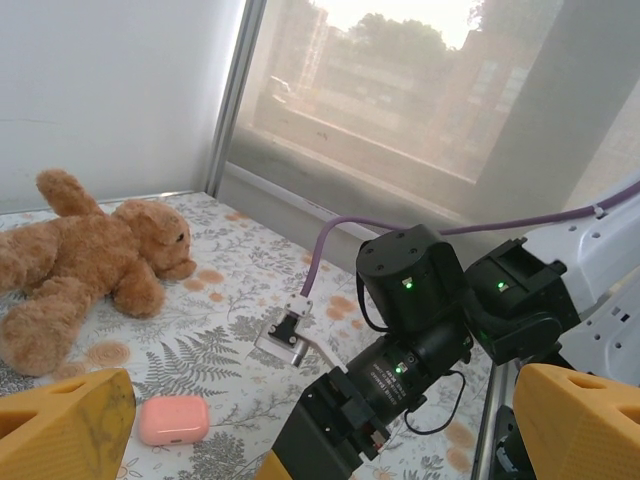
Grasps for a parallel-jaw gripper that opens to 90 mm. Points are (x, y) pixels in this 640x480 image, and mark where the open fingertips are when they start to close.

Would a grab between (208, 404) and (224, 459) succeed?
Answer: No

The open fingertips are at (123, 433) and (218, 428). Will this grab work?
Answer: Yes

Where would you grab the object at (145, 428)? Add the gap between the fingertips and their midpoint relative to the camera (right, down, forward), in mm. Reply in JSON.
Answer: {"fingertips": [[157, 393], [182, 463]], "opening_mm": 78, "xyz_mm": [-132, 167, 352]}

